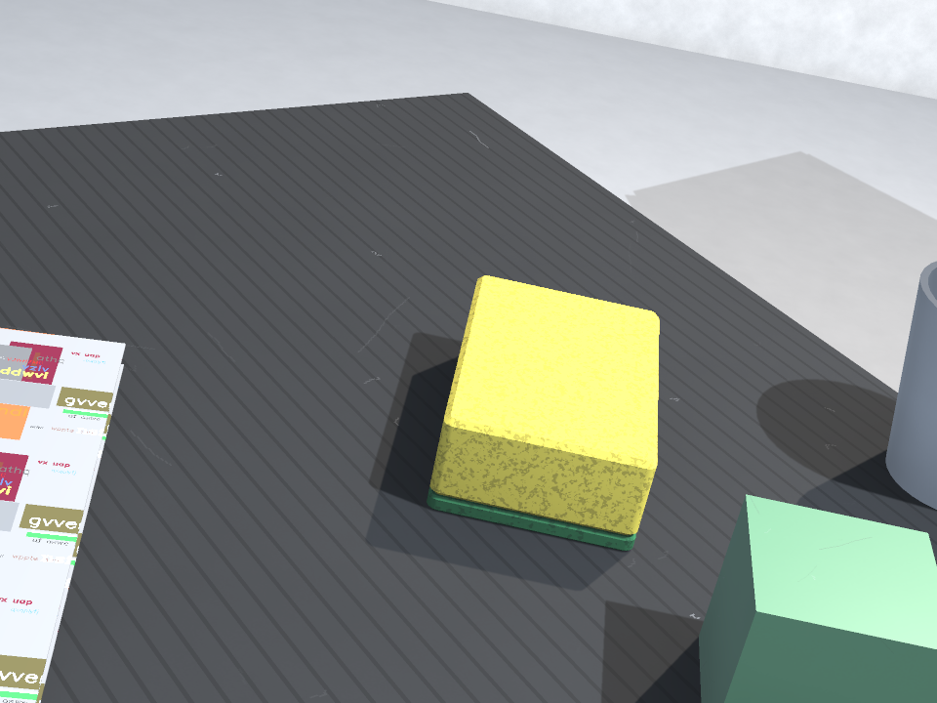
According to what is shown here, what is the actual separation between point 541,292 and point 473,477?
0.109 meters

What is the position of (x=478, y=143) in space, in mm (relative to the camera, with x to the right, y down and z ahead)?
(5, -110, 837)

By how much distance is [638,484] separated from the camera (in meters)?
0.532

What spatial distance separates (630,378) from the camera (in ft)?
1.887

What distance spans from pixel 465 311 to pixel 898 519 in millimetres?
198

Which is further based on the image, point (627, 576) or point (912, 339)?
point (912, 339)

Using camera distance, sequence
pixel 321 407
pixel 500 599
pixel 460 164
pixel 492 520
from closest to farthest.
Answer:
pixel 500 599 < pixel 492 520 < pixel 321 407 < pixel 460 164

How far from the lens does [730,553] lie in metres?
0.491

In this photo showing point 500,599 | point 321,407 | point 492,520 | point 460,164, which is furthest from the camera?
point 460,164

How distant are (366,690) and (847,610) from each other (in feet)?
0.460

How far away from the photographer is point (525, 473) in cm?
53.5

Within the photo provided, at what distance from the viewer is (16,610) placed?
45.2cm

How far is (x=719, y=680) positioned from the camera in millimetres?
466

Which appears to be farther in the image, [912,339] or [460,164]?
[460,164]

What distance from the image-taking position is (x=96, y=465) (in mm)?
533

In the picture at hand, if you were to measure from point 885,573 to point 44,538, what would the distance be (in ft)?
0.825

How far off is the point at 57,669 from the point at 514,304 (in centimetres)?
23.5

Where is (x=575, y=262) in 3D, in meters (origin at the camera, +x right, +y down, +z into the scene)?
(0.050, -0.041, 0.735)

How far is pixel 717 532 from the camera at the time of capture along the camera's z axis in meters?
0.567

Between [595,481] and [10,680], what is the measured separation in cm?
20.2

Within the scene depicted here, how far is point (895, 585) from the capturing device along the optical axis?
45.9 cm

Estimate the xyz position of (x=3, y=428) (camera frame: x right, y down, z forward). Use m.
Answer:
(-0.154, 0.025, 0.526)
